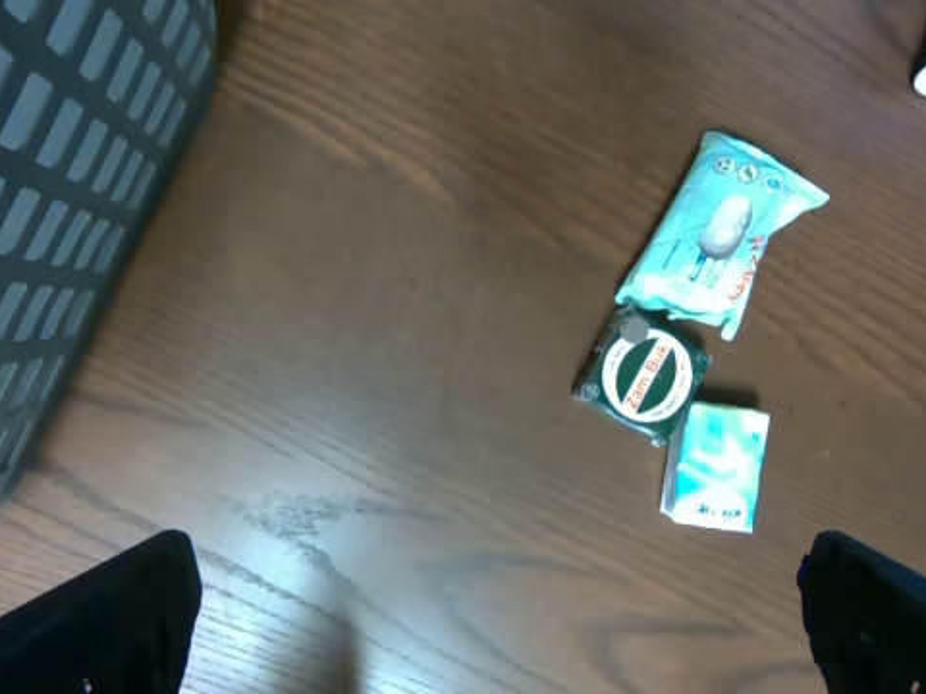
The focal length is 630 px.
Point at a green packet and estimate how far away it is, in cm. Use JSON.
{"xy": [641, 374], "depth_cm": 37.7}
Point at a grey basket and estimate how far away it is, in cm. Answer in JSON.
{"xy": [41, 93], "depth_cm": 21.2}
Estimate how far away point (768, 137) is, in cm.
41.5
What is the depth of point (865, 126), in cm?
42.4
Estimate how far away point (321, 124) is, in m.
0.382
